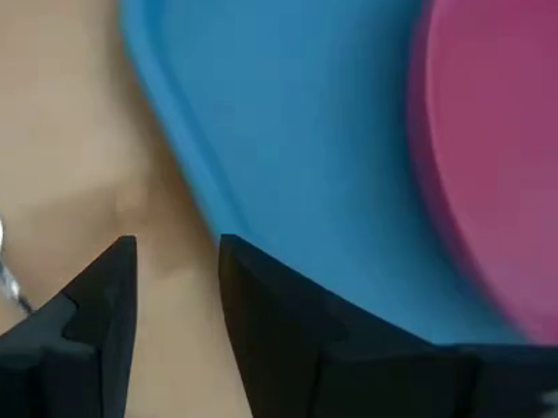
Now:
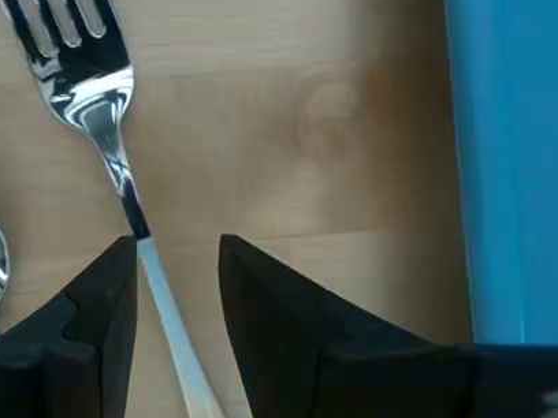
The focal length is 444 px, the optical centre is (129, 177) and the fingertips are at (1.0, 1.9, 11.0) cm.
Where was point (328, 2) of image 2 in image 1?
[108, 141]
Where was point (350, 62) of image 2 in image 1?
[135, 171]
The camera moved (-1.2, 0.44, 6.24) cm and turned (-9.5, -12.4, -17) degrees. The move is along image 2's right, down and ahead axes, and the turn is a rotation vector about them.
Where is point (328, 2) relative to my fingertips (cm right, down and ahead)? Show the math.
In image 1: (108, 141)
Lens distortion: small
With the camera's turn undone = (108, 141) rotated by (9.5, 12.4, 17) degrees = (228, 75)
Parallax in x = 228 - 328 = -100 px
Pixels from centre = 228 - 129 = 99 px
Depth = (focal length * move right - pixels from centre * move ahead) / parallax = (444 * (-1.2) - 99 * 6.24) / (-100) = (-532.8 - 617.76) / (-100) = -1150.56 / (-100) = 11.5 cm
Right of the camera = (x - centre x) * depth / focal length = (328 - 129) * 11.5 / 444 = 5.2 cm
Down from the camera = (y - centre y) * depth / focal length = (2 - 177) * 11.5 / 444 = -4.5 cm
Offset = (right, down, depth) - fingertips = (5.2, -4.5, 11.5) - (1.0, 1.9, 11.0) = (4.2, -6.4, 0.5) cm
Between the fingers? no
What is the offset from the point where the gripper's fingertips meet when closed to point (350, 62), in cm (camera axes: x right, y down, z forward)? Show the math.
In image 1: (135, 171)
Lens distortion: small
With the camera's turn undone = (135, 171) rotated by (9.5, 12.4, 17) degrees = (245, 113)
Parallax in x = 245 - 350 = -105 px
Pixels from centre = 245 - 129 = 116 px
Depth = (focal length * move right - pixels from centre * move ahead) / parallax = (444 * (-1.2) - 116 * 6.24) / (-105) = (-532.8 - 723.84) / (-105) = -1256.64 / (-105) = 12.0 cm
Right of the camera = (x - centre x) * depth / focal length = (350 - 129) * 12.0 / 444 = 6.0 cm
Down from the camera = (y - centre y) * depth / focal length = (62 - 177) * 12.0 / 444 = -3.1 cm
Offset = (right, down, depth) - fingertips = (6.0, -3.1, 12.0) - (1.0, 1.9, 11.0) = (5.0, -5.0, 1.0) cm
Between the fingers? no
